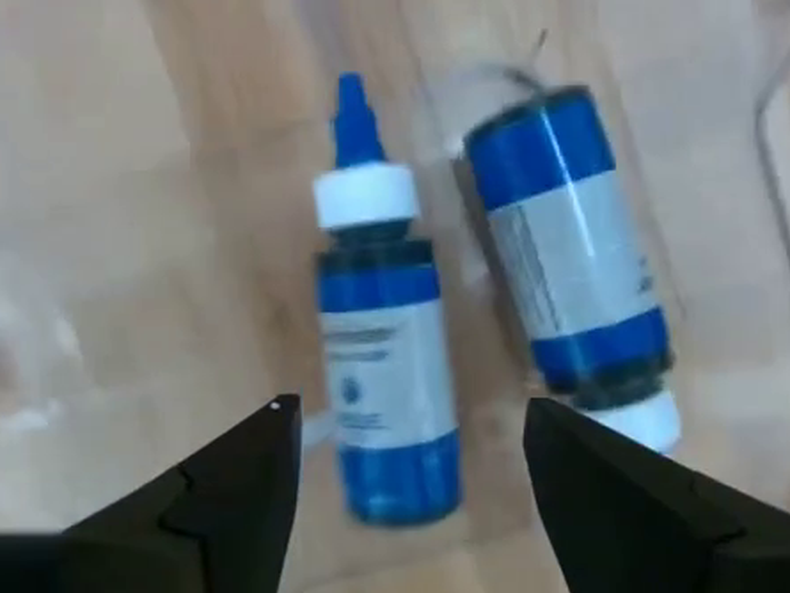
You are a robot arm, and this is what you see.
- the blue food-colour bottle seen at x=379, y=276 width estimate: 3cm
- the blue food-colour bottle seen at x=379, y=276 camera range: 16cm
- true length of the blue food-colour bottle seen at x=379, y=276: 13cm
